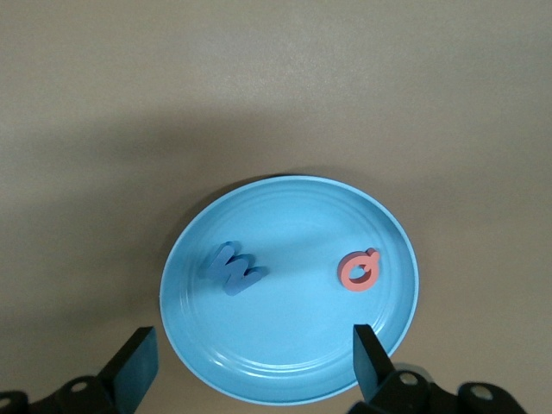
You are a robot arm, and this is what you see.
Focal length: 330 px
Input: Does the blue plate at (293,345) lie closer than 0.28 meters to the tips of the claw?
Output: yes
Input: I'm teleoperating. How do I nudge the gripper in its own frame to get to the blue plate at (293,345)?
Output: 0.026 meters right, 0.073 meters down and 0.117 meters forward
